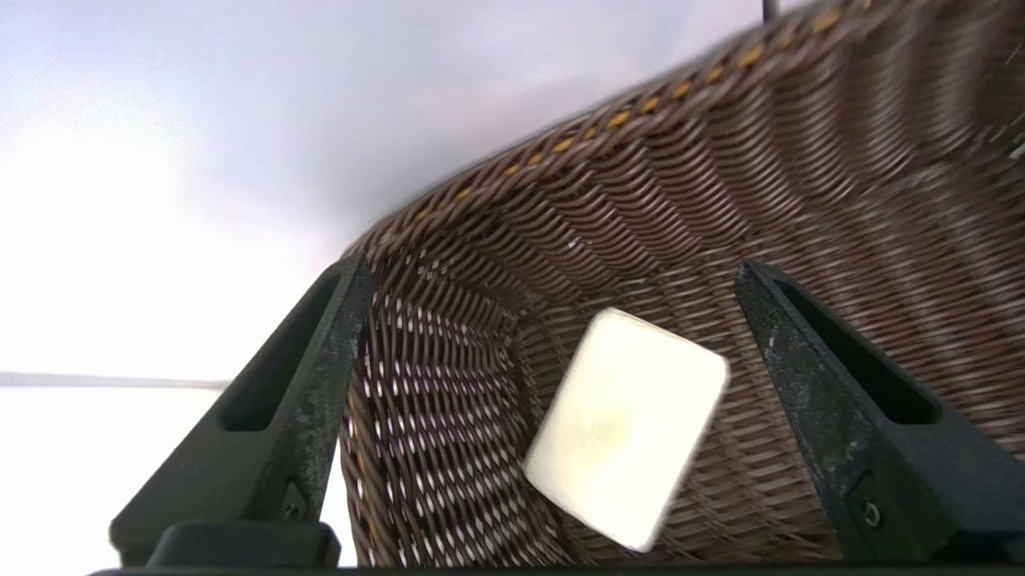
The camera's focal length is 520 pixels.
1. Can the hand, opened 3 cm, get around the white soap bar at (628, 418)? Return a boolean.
false
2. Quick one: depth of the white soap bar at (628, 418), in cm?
It's about 20.7 cm away.
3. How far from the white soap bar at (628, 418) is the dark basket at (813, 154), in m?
roughly 0.125 m
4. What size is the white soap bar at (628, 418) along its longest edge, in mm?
Best guess, 85 mm.
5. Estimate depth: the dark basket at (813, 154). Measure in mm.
The dark basket at (813, 154) sits about 197 mm away.
